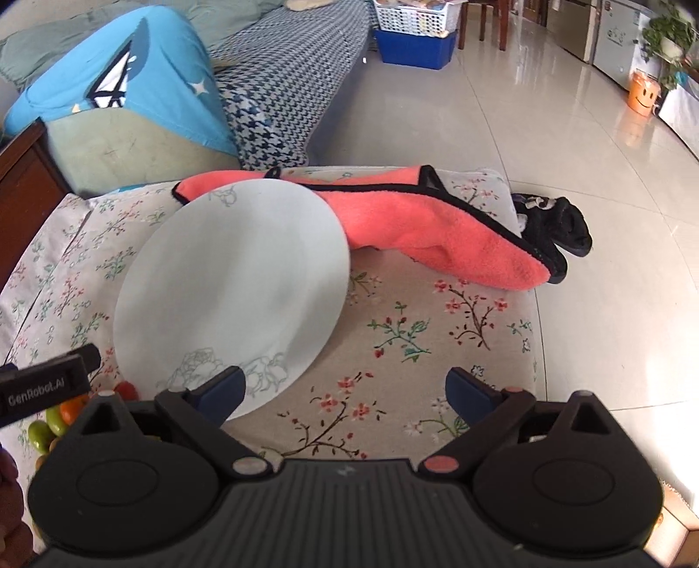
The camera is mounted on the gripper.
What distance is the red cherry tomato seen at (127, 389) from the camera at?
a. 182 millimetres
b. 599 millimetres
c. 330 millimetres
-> a
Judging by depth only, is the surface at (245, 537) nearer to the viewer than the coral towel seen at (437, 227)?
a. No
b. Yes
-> b
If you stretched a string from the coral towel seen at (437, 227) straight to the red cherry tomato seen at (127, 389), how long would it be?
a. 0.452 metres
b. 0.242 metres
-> b
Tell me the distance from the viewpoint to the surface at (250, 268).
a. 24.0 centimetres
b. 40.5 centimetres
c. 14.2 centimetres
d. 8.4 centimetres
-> a
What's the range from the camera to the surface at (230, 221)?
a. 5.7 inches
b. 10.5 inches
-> b
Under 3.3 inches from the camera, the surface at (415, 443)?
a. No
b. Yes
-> a
